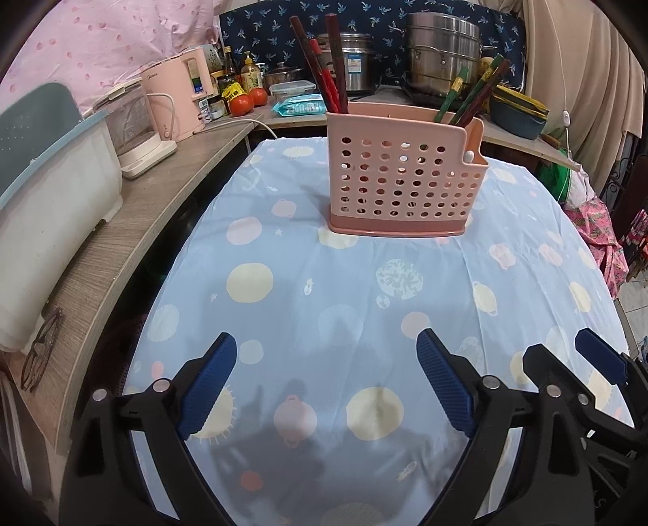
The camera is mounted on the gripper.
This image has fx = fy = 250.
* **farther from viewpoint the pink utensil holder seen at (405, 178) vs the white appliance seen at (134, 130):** white appliance
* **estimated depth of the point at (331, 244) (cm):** 29
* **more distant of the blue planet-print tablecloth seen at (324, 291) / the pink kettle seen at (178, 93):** pink kettle
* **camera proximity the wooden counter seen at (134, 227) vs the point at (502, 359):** point at (502, 359)
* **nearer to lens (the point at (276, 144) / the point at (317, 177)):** point at (317, 177)
